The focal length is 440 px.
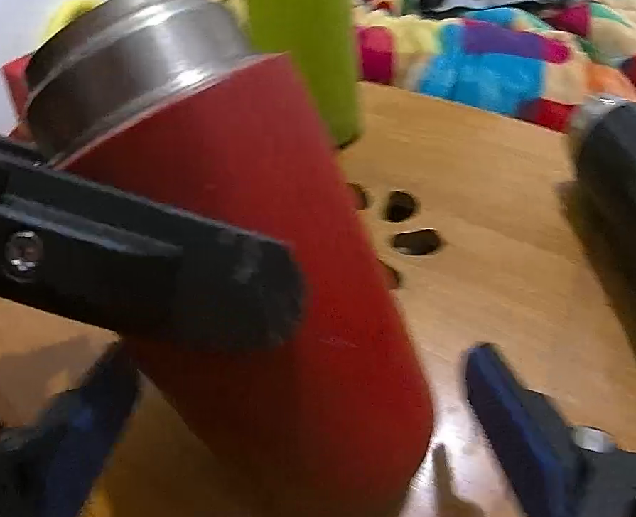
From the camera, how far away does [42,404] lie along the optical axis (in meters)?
0.155

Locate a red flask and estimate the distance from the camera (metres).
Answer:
(335, 318), 0.086 metres

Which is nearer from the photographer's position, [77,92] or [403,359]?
[77,92]

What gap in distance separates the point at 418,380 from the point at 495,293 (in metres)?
0.088

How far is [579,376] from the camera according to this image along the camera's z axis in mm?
148

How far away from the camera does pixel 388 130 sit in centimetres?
28.2

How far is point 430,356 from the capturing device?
0.163m

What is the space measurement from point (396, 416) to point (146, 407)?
102 mm

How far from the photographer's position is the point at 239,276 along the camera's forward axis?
0.064 m

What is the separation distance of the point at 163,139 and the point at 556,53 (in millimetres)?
533

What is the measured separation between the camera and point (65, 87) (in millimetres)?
66

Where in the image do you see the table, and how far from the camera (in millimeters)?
(486, 258), 196 millimeters

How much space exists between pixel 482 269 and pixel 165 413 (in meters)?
0.147

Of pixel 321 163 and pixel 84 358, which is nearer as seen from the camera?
pixel 321 163

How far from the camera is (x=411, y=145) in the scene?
0.877 feet

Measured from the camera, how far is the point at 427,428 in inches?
4.51

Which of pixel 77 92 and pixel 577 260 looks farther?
pixel 577 260

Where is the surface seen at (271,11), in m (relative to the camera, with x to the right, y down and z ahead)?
(-0.024, -0.131, 0.206)

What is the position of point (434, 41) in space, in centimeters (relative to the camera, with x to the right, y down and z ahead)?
(14.5, -26.1, 47.6)
